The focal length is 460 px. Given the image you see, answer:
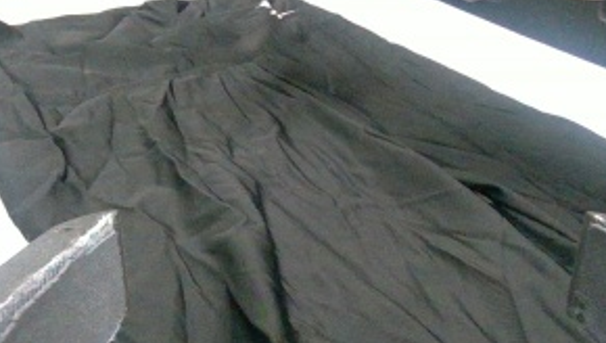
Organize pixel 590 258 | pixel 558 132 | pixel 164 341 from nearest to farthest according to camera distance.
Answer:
1. pixel 590 258
2. pixel 164 341
3. pixel 558 132

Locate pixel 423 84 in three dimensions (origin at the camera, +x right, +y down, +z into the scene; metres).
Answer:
(0.098, -0.070, 0.372)

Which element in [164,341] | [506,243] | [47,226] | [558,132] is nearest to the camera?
[164,341]

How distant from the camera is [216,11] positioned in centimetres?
42.0

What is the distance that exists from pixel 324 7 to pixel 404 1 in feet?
0.451

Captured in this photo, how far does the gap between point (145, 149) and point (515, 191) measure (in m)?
0.215

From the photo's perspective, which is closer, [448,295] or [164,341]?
[164,341]

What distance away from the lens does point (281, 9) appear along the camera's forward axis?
43.4 cm

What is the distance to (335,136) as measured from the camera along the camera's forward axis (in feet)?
0.925

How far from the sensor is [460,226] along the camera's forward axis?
9.29 inches

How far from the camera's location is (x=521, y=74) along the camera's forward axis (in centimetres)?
45.2

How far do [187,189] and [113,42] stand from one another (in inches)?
6.56

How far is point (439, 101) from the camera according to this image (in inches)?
13.96

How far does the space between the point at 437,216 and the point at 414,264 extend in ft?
0.130

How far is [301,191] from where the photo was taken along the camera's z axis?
237mm

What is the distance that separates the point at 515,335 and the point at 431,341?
4.0 cm

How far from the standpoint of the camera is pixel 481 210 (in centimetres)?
24.8

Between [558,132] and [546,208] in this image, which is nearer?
[546,208]

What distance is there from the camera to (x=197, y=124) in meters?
0.266

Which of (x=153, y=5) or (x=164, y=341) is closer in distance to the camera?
(x=164, y=341)

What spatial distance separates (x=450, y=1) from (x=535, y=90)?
250 millimetres

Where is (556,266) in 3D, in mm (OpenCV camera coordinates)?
(128, 48, 224)

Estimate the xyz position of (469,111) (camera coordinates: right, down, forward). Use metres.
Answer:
(0.127, -0.045, 0.349)
